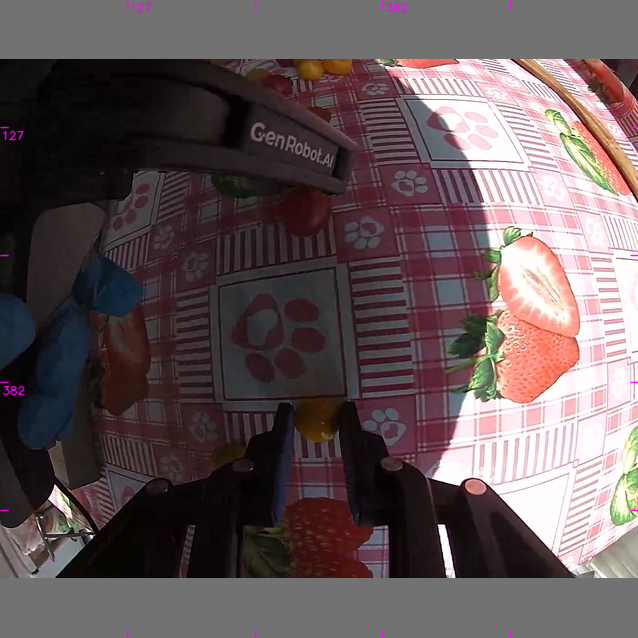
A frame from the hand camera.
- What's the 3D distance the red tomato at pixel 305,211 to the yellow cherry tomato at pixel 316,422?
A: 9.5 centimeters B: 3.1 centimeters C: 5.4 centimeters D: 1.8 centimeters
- A
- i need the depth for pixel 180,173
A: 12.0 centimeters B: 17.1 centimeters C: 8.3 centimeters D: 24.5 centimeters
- B
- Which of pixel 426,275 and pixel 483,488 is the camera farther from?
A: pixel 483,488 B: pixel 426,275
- B
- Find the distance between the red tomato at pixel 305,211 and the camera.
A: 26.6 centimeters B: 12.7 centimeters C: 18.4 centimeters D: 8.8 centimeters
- B
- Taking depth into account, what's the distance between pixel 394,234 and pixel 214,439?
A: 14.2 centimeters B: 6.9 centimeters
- A
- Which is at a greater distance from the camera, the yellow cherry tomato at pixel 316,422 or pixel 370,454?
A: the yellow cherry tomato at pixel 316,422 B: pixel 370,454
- A
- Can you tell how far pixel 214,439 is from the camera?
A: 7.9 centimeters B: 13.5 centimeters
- B
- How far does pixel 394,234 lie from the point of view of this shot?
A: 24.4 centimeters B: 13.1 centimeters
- B
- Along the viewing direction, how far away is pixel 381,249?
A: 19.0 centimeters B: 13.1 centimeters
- B
